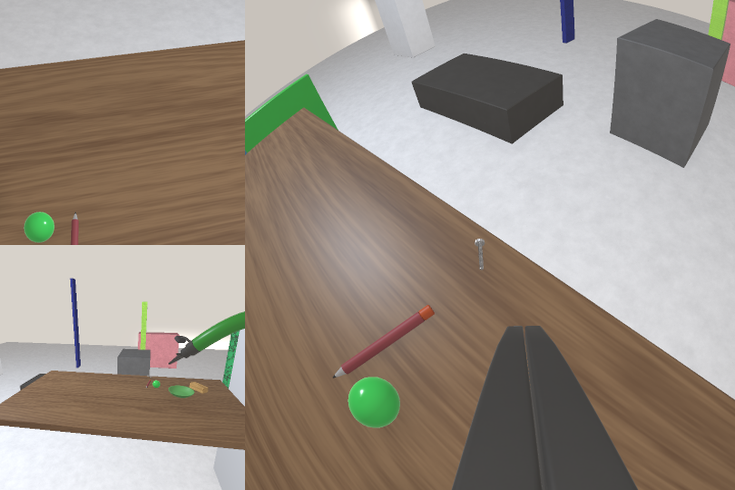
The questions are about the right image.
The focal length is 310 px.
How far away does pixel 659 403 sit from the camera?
0.198 meters

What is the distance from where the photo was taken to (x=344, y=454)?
213mm

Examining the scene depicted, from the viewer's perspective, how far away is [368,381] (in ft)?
0.703

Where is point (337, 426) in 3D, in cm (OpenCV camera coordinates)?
(-14.1, 16.5, 22.8)

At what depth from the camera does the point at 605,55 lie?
1994 mm

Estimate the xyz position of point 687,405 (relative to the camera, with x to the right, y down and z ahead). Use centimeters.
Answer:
(15.7, 12.8, 19.1)

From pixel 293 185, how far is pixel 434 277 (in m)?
0.340

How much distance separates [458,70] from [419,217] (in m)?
1.677

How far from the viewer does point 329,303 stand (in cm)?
30.5

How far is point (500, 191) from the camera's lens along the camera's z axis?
1.319 metres

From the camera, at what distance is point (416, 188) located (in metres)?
0.379

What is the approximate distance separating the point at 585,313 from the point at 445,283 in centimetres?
13.2

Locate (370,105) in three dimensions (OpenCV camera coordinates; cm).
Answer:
(-89.9, -103.9, 206.8)

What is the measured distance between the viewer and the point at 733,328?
0.807m

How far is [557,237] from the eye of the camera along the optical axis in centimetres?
113.6

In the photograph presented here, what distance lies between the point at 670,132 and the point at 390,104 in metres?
1.793

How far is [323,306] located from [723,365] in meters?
1.078
